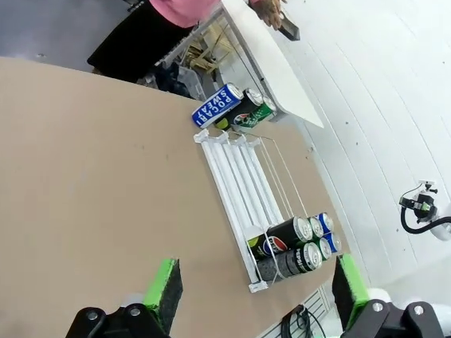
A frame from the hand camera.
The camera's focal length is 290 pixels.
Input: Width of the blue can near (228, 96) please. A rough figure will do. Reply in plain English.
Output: Edge to edge, the blue can near (228, 96) spans 5 centimeters.
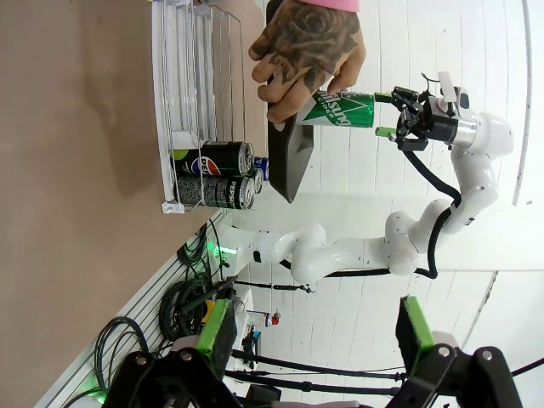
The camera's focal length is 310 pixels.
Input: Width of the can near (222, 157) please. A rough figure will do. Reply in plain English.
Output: Edge to edge, the can near (222, 157) spans 5 centimeters.
